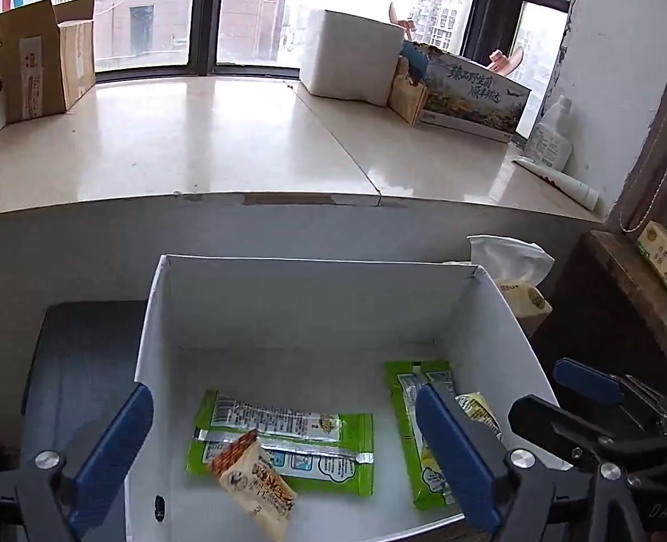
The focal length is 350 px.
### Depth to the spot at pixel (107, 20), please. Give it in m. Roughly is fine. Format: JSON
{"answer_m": 0.51}

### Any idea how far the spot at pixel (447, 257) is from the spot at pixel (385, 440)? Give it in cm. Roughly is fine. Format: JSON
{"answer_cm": 26}

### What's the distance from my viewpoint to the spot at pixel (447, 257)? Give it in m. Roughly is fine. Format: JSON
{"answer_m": 0.45}

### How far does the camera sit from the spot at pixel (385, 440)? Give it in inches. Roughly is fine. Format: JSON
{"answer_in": 11}

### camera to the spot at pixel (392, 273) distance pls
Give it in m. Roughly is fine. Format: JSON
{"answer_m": 0.30}

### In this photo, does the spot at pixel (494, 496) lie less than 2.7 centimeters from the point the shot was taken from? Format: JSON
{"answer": false}

